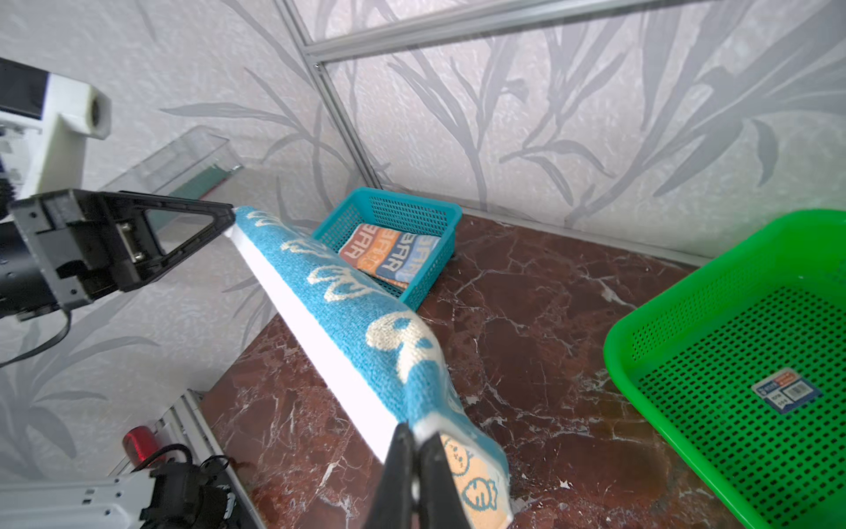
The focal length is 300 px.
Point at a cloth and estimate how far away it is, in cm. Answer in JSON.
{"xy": [371, 348], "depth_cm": 11.9}
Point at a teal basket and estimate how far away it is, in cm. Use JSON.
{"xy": [401, 212], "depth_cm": 75.4}
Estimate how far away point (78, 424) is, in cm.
59.6
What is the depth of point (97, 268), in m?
0.20
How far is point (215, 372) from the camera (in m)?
0.77
